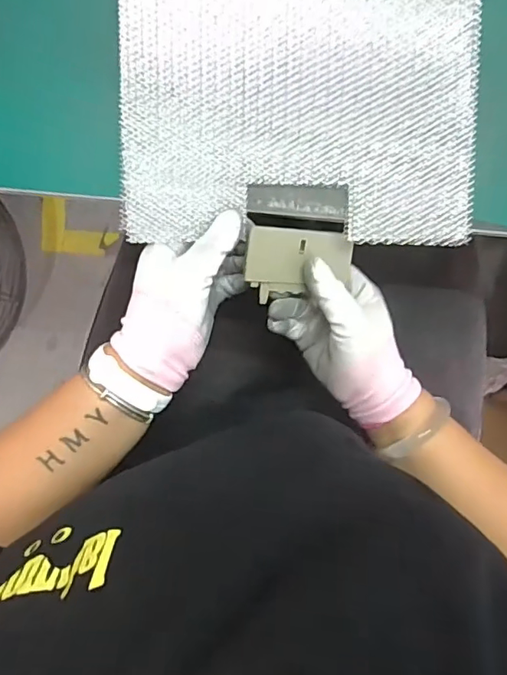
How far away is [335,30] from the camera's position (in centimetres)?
36.5

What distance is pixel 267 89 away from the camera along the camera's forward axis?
37.0 centimetres

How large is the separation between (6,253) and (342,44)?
747 mm

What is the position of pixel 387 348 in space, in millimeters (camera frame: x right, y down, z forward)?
(105, 9, 413)

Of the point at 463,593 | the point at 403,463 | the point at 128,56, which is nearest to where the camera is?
the point at 463,593

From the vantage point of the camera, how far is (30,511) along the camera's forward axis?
1.183 feet

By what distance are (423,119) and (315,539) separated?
295mm

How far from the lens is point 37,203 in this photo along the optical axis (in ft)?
3.444

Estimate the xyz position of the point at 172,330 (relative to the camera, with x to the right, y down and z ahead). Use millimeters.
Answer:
(-57, -5, 370)

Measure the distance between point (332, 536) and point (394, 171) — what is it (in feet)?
0.853

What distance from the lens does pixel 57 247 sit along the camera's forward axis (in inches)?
43.64

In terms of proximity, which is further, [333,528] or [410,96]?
[410,96]

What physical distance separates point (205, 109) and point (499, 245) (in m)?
0.929

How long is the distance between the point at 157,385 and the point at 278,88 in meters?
0.229

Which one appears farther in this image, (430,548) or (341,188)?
(341,188)

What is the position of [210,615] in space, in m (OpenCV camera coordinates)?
(-0.018, 0.119, 0.223)

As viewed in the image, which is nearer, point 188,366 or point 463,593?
point 463,593

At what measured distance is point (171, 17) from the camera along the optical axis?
360 mm

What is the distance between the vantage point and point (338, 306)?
1.282 feet

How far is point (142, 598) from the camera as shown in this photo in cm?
22.7

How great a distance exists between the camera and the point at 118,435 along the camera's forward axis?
0.382 meters

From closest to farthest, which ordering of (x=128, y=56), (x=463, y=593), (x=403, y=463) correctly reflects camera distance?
1. (x=463, y=593)
2. (x=128, y=56)
3. (x=403, y=463)

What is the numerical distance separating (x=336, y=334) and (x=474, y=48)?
0.220 metres
